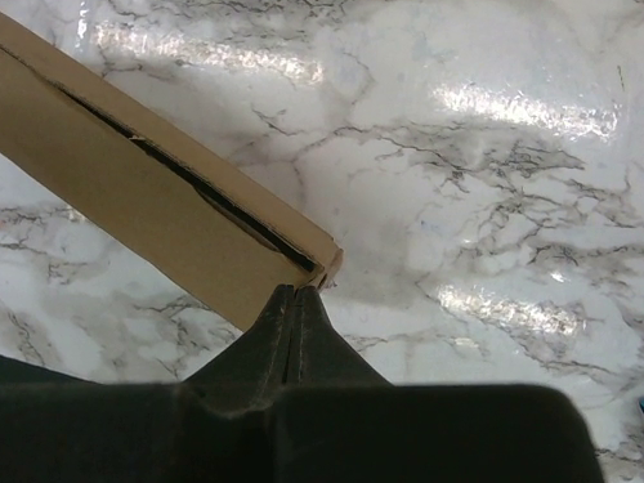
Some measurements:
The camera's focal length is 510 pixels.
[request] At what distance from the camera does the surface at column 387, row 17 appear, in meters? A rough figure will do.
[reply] Maybe 0.27 m.
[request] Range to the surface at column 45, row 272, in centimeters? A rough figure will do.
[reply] The surface at column 45, row 272 sits about 32 cm away.
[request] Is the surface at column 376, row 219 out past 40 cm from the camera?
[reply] No.
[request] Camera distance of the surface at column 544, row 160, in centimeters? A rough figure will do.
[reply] Maybe 27 cm.
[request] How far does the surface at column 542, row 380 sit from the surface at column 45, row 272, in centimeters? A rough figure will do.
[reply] About 32 cm apart.
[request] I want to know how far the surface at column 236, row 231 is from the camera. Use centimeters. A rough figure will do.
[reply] The depth is 17 cm.
